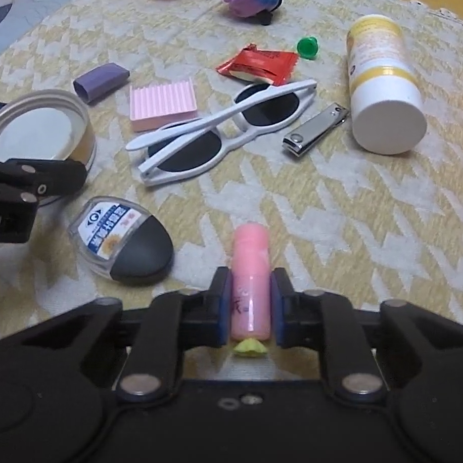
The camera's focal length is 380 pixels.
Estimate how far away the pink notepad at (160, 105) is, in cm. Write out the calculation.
Real size: about 4.3 cm
Endpoints: (130, 109), (196, 101)
Size in the image = sqrt((196 - 130)^2 + (109 - 101)^2) = 66 px
Distance from the camera = focal length * real size / size in the image = 380 * 4.3 / 66 = 24.8 cm
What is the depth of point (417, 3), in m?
0.366
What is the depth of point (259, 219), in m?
0.195
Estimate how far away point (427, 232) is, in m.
0.194
